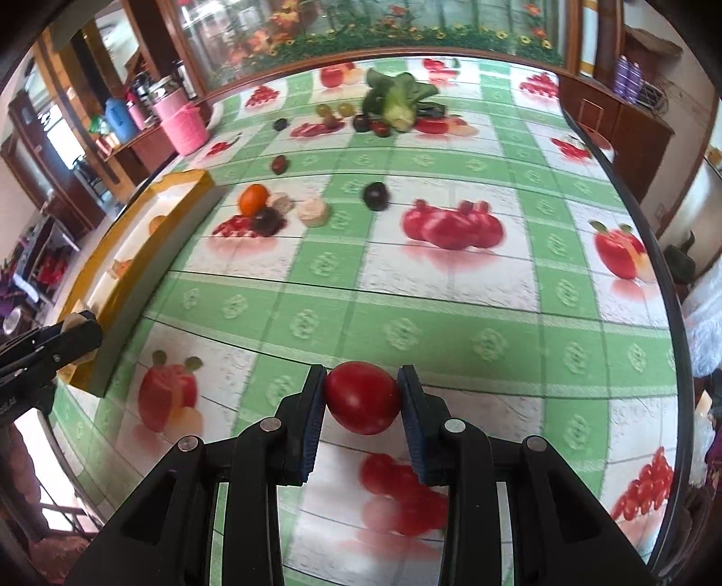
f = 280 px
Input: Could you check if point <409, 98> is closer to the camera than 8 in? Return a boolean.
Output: False
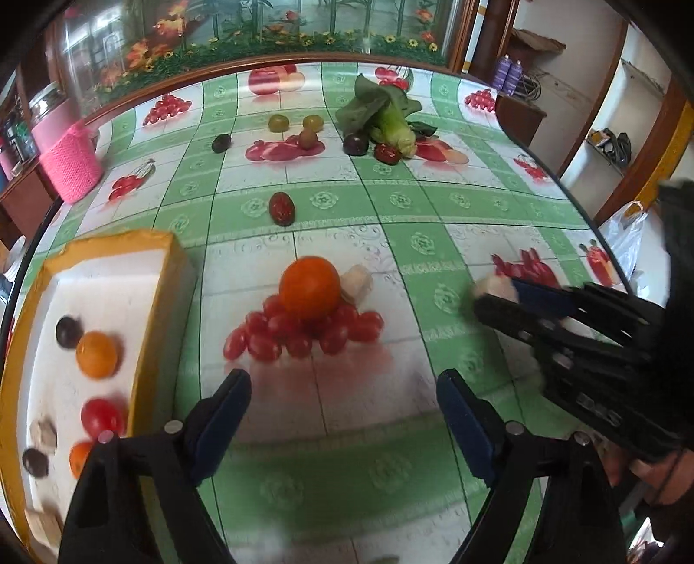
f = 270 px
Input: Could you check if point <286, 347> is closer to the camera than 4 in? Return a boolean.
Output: False
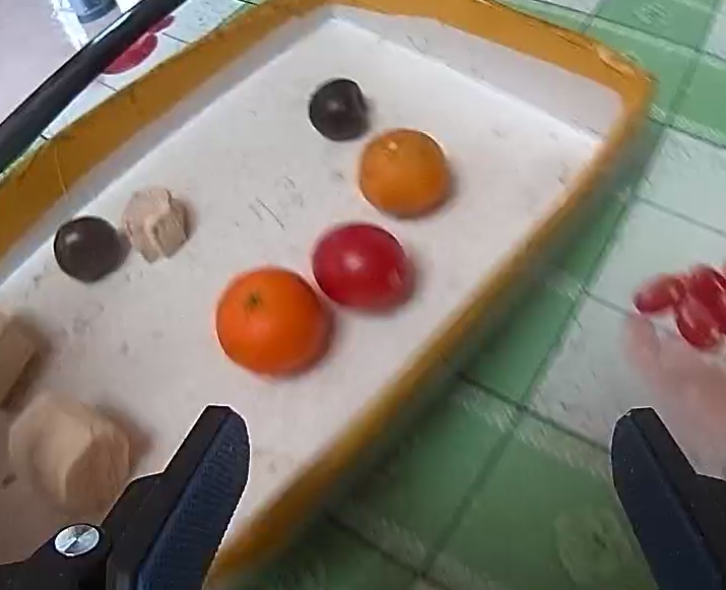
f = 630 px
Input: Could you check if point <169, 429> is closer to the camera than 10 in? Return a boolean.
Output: True
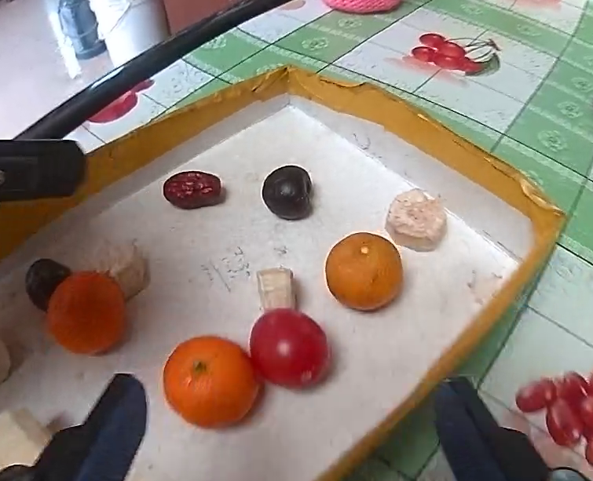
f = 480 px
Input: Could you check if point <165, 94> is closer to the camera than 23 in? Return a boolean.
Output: True
